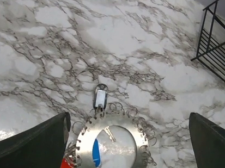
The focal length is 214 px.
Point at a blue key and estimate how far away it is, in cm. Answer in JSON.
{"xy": [96, 153], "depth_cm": 34.1}
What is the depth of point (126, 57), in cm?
42.6
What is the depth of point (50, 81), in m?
0.333
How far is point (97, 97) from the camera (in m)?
0.365
